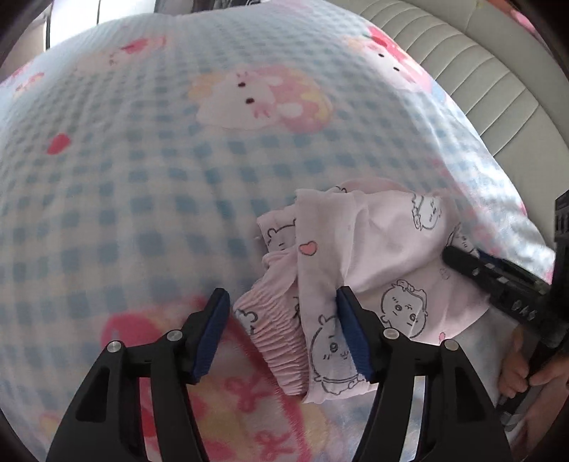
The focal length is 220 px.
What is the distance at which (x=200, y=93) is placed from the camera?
0.623 ft

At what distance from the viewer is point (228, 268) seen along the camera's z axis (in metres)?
0.120

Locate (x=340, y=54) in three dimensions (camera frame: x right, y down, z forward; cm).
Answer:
(9.7, -28.5, 24.8)

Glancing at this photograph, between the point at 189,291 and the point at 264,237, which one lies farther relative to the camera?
the point at 264,237

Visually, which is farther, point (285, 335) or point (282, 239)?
point (282, 239)

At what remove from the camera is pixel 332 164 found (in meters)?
0.179

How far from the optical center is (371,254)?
4.70 inches

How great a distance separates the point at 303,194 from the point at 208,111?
0.462 feet

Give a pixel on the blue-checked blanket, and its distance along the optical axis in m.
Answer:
[149, 184], 0.131 m

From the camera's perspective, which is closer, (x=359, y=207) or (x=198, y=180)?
(x=359, y=207)

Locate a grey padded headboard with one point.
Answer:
(479, 78)

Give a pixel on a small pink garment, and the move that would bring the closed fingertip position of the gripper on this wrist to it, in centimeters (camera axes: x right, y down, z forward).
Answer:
(370, 256), offset (5.3, -2.2, -1.1)

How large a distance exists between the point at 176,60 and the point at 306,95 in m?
0.213

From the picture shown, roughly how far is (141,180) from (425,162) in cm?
28.3

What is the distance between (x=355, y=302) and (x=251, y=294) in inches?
1.97

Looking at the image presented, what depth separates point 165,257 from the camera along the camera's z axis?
0.362 ft

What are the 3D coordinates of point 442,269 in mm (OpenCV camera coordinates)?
(127, 27, 135)

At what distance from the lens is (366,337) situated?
73mm

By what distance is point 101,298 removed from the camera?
9.0cm

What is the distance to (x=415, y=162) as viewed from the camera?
201mm
